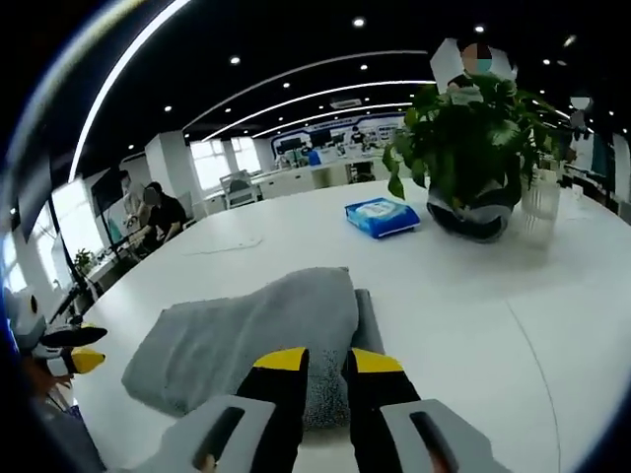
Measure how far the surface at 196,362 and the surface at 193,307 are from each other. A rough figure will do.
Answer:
Around 110 millimeters, point to point.
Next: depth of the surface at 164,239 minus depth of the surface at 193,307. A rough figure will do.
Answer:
About 1487 millimeters further away.
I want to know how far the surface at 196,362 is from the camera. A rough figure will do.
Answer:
174 millimeters, roughly.
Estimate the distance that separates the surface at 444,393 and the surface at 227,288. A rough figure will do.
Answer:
~349 millimeters
